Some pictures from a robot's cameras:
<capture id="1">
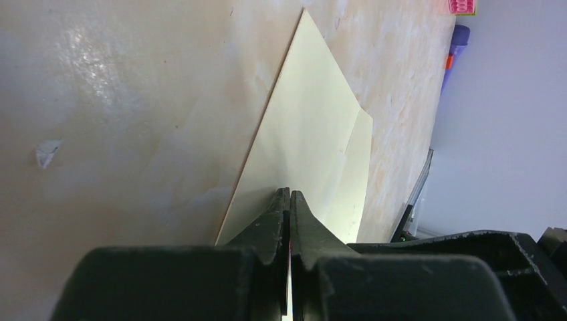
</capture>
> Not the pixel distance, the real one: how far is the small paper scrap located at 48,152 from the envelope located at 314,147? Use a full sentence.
The distance of the small paper scrap located at 48,152 from the envelope located at 314,147 is about 0.129 meters.
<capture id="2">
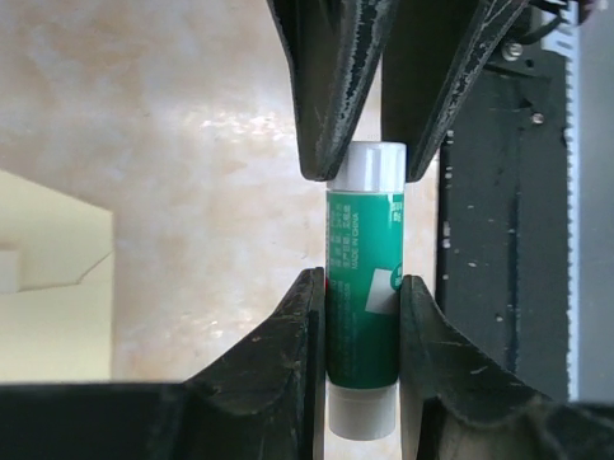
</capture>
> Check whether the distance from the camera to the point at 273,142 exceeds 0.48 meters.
no
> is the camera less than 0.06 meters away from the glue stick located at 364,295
no
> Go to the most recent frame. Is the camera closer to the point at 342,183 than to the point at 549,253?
yes
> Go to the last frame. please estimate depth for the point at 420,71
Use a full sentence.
As far as I can tell, the point at 420,71 is 0.129 meters from the camera.
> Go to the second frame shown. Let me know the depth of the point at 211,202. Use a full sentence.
The distance between the lens and the point at 211,202 is 0.301 meters.
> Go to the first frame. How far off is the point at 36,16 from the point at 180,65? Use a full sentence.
The distance of the point at 180,65 from the point at 36,16 is about 0.034 meters.
